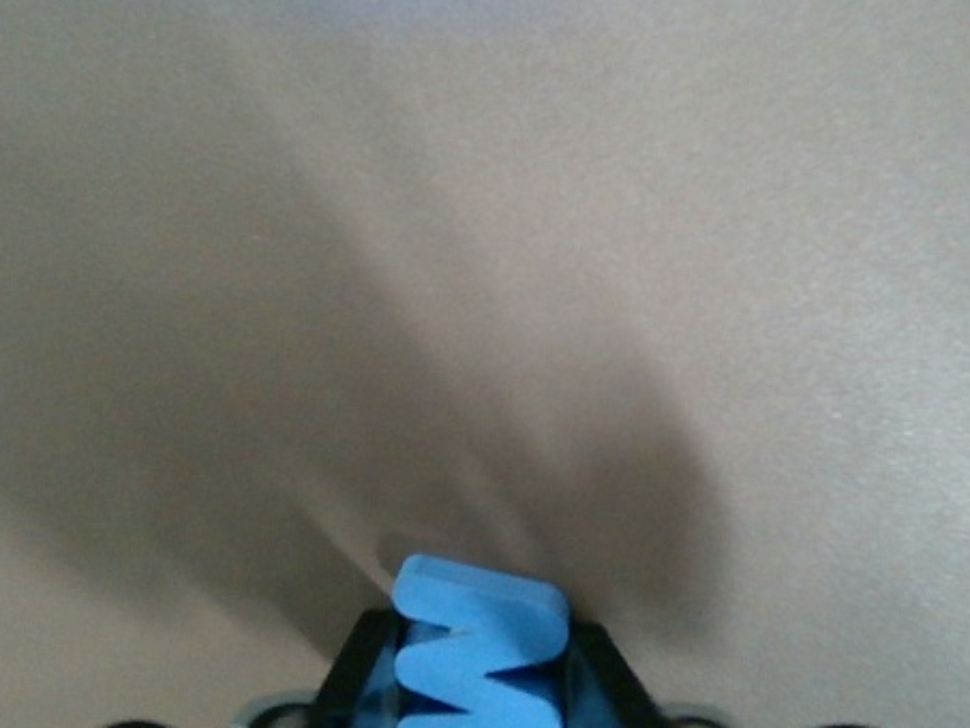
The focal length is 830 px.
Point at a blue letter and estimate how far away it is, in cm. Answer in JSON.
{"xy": [474, 664], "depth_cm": 14.9}
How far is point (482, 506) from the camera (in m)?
0.146
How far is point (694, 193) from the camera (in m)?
0.128
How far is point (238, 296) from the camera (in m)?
0.138
